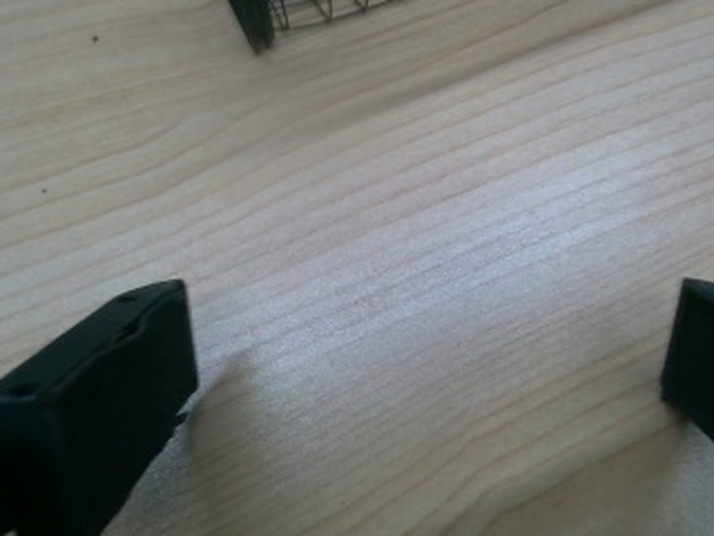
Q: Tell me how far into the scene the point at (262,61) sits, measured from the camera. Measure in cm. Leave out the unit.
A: 14.6
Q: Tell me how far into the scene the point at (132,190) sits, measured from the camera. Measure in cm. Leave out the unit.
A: 12.8
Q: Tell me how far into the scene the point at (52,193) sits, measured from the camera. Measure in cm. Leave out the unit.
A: 12.9
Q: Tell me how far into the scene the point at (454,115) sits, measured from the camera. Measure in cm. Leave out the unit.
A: 13.1
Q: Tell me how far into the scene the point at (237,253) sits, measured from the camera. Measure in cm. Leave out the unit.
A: 11.7
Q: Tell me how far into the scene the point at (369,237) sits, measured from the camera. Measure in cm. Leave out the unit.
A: 11.6
